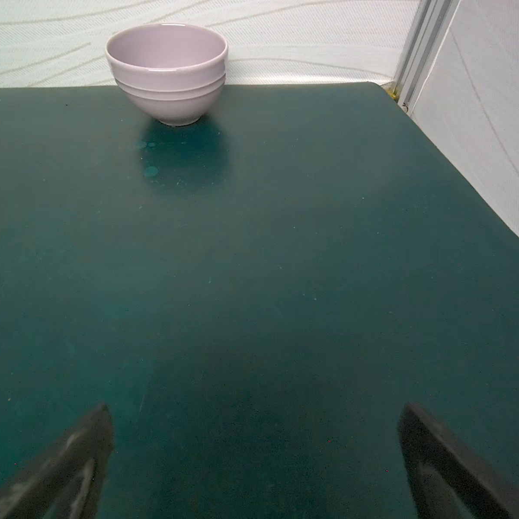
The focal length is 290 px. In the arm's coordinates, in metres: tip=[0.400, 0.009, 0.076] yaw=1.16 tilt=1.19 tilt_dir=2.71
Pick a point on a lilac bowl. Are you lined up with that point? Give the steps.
Lilac bowl: pixel (167, 72)
Going straight down, the gripper lands at: (248, 464)
Offset right in the picture ≈ -0.081 m
Offset up in the picture ≈ 0.280 m
Picture right, in the arm's axes = (cos(yaw), sin(yaw)) = (cos(1.16), sin(1.16)) = (0.399, 0.917)
Picture up, in the arm's axes = (-sin(yaw), cos(yaw)) = (-0.917, 0.399)
Move = offset right * picture right + offset up * picture up = -0.081 * (0.399, 0.917) + 0.280 * (-0.917, 0.399) = (-0.289, 0.037) m
New position = tip + move = (0.400, 0.009) + (-0.289, 0.037) = (0.111, 0.046) m
Length of the move = sqrt((-0.289)^2 + 0.037^2) = 0.291 m
Lined up (within 0.02 m)? 0.291 >= 0.02, so no
